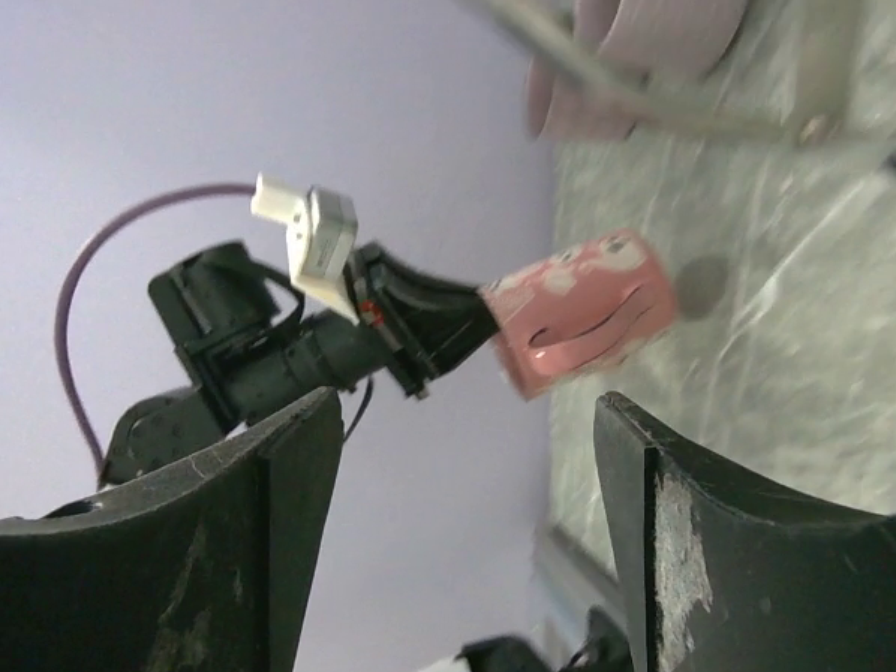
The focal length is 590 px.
- How much does the wrist need to advance for the fingertips to be even with the red-pink patterned cup at pixel (588, 306)?
- 6.6 inches.
